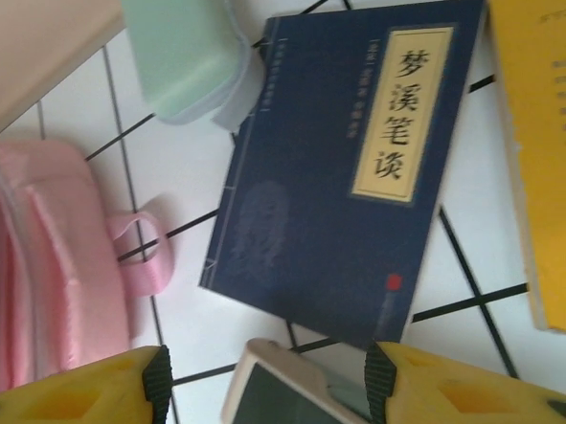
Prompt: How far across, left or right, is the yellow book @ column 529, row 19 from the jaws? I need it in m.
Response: 0.120 m right

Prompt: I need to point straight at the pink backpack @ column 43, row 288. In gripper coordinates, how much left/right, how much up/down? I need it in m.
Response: 0.139 m left / 0.069 m down

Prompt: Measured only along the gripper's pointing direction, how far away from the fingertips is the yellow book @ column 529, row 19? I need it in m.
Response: 0.126 m

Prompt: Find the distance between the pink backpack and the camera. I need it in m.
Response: 0.237 m

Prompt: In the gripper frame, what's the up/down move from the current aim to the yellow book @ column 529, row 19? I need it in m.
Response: 0.080 m up

